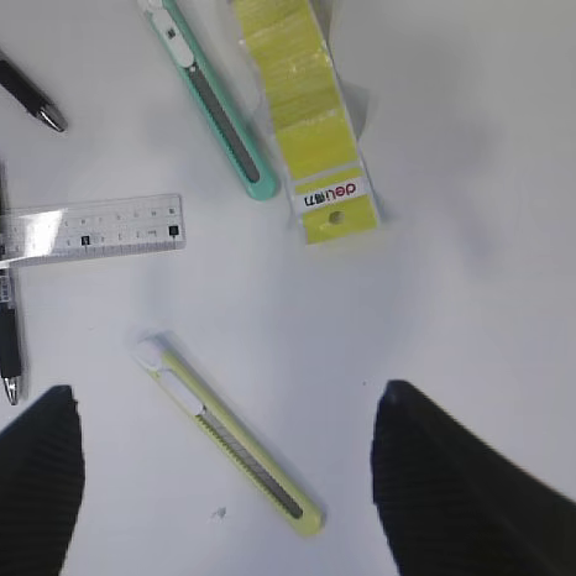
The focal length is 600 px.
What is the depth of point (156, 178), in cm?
32.7
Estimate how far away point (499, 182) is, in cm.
28.2
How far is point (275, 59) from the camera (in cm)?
30.1
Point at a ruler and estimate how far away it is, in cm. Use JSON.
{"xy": [134, 225], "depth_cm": 32.9}
